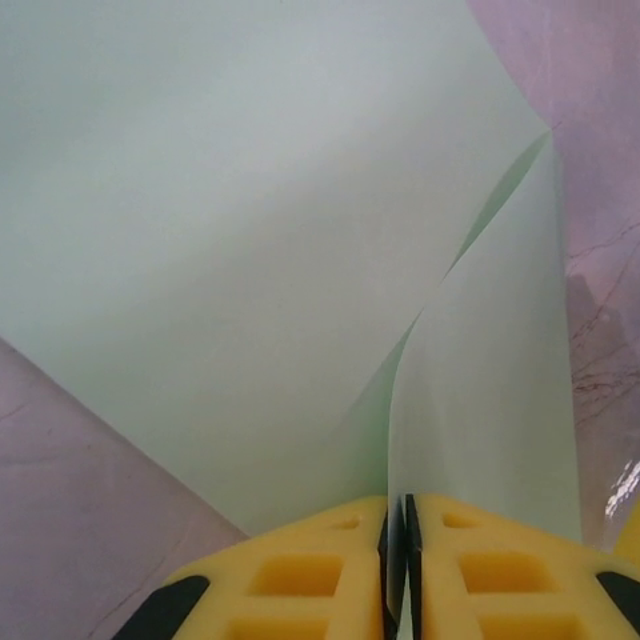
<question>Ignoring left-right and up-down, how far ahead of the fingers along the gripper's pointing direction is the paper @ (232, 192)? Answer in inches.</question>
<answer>0.6 inches</answer>
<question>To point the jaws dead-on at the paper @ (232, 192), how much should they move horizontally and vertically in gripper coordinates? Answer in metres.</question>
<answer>left by 0.026 metres and up by 0.054 metres</answer>
